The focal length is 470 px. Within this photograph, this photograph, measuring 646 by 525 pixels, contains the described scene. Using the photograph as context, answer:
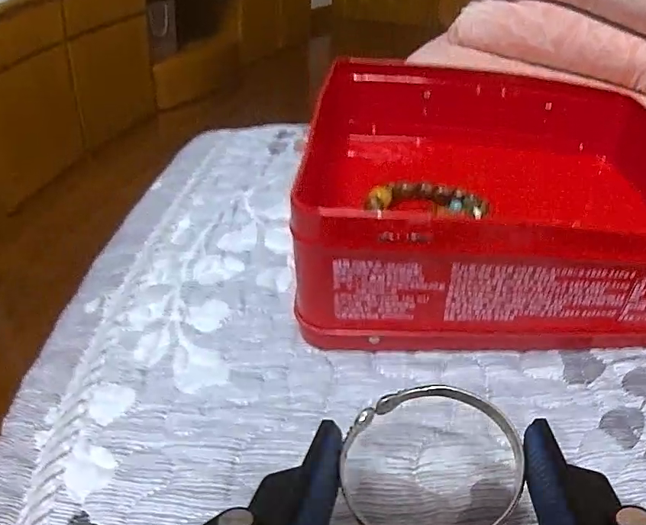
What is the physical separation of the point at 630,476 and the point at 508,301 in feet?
0.284

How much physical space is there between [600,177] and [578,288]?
21.7 cm

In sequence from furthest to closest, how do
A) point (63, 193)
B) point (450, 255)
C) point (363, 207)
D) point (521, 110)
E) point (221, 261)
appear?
point (63, 193) > point (521, 110) > point (363, 207) > point (221, 261) > point (450, 255)

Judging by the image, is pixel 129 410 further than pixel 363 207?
No

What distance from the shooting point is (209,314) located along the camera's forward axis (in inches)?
8.56

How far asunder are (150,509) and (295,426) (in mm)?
64

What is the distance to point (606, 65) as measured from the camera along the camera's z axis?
723mm

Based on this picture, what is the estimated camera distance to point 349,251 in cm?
16.5

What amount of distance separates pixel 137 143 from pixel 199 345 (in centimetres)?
155.4

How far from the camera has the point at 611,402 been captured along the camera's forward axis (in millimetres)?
164

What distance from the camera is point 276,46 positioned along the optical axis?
2.343 metres

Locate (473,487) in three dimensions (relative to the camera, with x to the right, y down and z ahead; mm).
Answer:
(49, 78, 142)

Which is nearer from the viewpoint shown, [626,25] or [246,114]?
[626,25]

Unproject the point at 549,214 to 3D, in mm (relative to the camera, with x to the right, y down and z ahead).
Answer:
(147, -34, 282)

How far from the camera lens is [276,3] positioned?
2.193 metres

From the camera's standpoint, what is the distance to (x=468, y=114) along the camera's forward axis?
0.346 meters

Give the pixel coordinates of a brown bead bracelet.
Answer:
[427, 197]

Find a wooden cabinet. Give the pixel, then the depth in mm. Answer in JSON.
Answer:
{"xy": [74, 56], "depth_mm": 1254}

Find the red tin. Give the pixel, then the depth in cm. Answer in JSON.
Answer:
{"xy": [533, 293], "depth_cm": 16.9}

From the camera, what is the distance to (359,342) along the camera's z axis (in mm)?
192
